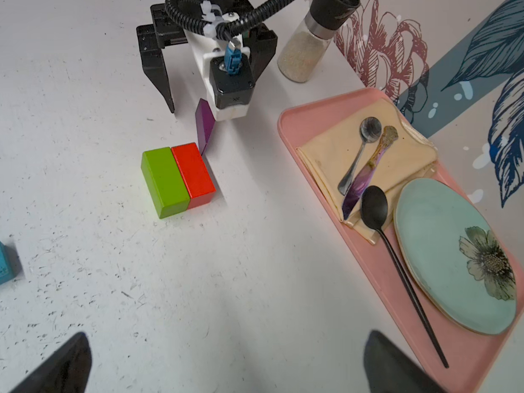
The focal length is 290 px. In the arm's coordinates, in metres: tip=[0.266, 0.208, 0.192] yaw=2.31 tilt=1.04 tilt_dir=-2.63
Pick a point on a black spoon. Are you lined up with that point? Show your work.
Black spoon: at (374, 200)
Going straight down, the gripper lands at: (153, 357)
Offset right in the image ≈ 0.260 m
Offset up in the image ≈ 0.171 m
Image right, in the arm's axes = (cos(yaw), sin(yaw)) = (cos(2.31), sin(2.31)) = (-0.674, 0.739)
Image up, in the arm's axes = (-sin(yaw), cos(yaw)) = (-0.739, -0.674)
Move = offset right · image right + offset up · image up = 0.260 · (-0.674, 0.739) + 0.171 · (-0.739, -0.674) = (-0.302, 0.077) m
New position = tip + move = (0.266, 0.208) + (-0.302, 0.077) = (-0.036, 0.285) m
Length of the move = √((-0.302)² + 0.077²) = 0.312 m
Lined up (within 0.02 m)? 0.312 ≥ 0.02, so no
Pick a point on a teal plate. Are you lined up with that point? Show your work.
Teal plate: at (459, 268)
Going straight down, the gripper lands at: (153, 357)
Offset right in the image ≈ 0.396 m
Offset up in the image ≈ 0.103 m
Image right, in the arm's axes = (cos(yaw), sin(yaw)) = (cos(2.31), sin(2.31)) = (-0.674, 0.739)
Image up, in the arm's axes = (-sin(yaw), cos(yaw)) = (-0.739, -0.674)
Move = offset right · image right + offset up · image up = 0.396 · (-0.674, 0.739) + 0.103 · (-0.739, -0.674) = (-0.343, 0.223) m
New position = tip + move = (0.266, 0.208) + (-0.343, 0.223) = (-0.077, 0.431) m
Length of the move = √((-0.343)² + 0.223²) = 0.409 m
Lined up (within 0.02 m)? 0.409 ≥ 0.02, so no
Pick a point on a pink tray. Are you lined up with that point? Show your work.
Pink tray: at (471, 349)
Going straight down, the gripper lands at: (153, 357)
Offset right in the image ≈ 0.376 m
Offset up in the image ≈ 0.012 m
Image right, in the arm's axes = (cos(yaw), sin(yaw)) = (cos(2.31), sin(2.31)) = (-0.674, 0.739)
Image up, in the arm's axes = (-sin(yaw), cos(yaw)) = (-0.739, -0.674)
Move = offset right · image right + offset up · image up = 0.376 · (-0.674, 0.739) + 0.012 · (-0.739, -0.674) = (-0.262, 0.270) m
New position = tip + move = (0.266, 0.208) + (-0.262, 0.270) = (0.004, 0.478) m
Length of the move = √((-0.262)² + 0.270²) = 0.376 m
Lined up (within 0.02 m)? 0.376 ≥ 0.02, so no
